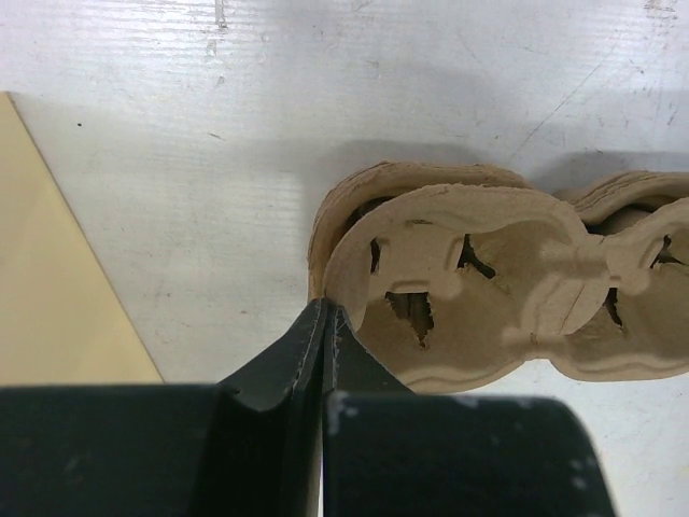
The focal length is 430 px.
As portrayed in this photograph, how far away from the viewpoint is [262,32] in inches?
6.99

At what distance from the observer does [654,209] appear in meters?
0.177

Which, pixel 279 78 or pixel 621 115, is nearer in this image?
pixel 279 78

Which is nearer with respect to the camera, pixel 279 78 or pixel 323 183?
pixel 279 78

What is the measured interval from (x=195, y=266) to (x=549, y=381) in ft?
0.831

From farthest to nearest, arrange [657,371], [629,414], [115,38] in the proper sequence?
1. [629,414]
2. [657,371]
3. [115,38]

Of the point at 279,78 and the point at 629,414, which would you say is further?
the point at 629,414

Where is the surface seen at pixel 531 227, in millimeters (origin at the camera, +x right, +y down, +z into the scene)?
(76, -14, 169)

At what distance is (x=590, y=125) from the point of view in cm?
21.2

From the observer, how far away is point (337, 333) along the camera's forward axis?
0.110 metres

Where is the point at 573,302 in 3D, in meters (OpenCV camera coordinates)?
(0.097, 0.016, 0.177)

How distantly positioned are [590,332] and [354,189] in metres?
0.142

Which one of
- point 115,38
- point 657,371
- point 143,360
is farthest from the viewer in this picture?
point 143,360

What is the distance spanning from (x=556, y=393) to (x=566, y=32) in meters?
0.239

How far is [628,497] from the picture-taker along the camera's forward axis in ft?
1.272

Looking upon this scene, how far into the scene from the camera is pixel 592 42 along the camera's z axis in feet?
0.633

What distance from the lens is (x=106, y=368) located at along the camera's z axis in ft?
0.694

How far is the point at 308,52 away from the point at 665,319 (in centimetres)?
21.5

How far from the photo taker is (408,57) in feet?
0.617

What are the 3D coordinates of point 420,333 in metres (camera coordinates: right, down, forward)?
(0.037, 0.033, 0.198)

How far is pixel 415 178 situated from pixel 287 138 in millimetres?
71

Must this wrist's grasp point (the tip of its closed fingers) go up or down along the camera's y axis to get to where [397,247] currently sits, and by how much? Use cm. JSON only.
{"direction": "up", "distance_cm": 2.4}

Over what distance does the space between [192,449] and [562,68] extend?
0.227 metres

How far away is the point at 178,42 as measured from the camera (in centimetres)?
17.6

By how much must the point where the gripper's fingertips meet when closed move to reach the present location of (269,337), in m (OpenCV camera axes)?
(-0.039, 0.028, 0.107)

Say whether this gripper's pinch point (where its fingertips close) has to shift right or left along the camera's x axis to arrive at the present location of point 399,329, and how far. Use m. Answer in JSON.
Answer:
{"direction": "right", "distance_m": 0.032}

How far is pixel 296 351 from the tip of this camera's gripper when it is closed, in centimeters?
5.3
